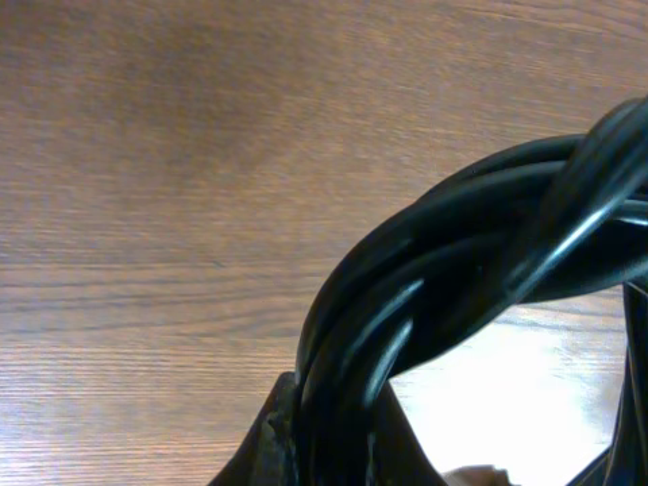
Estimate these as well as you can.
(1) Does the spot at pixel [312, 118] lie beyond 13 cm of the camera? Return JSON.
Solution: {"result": true}
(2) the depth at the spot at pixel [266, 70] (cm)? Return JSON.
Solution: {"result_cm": 21.1}
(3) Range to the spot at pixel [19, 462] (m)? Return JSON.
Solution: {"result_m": 0.212}
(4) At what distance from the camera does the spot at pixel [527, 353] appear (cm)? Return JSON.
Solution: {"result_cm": 24.4}
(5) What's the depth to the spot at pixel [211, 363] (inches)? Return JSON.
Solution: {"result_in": 8.7}
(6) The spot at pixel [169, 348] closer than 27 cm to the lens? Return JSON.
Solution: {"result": true}
